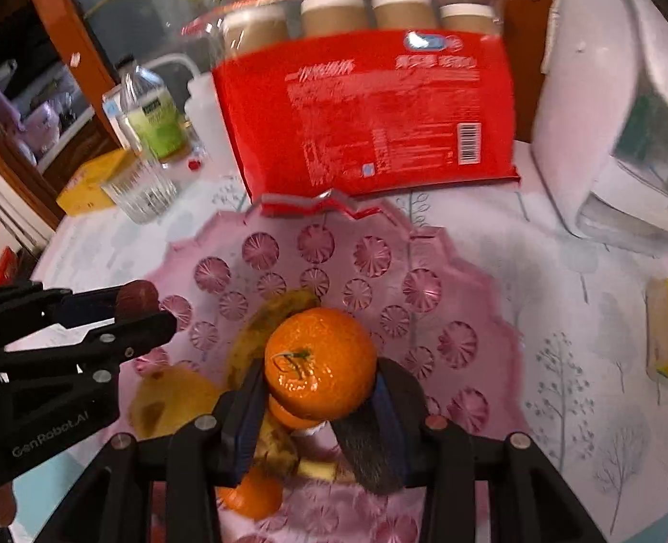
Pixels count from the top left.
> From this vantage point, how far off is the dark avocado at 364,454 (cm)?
13.0 centimetres
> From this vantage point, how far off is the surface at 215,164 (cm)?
35.9 centimetres
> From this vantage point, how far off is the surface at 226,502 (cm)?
12.5 centimetres
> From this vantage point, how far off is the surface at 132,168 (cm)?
26.4 centimetres
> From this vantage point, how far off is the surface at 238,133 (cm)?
22.9 centimetres
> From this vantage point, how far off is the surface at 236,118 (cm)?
21.9 centimetres
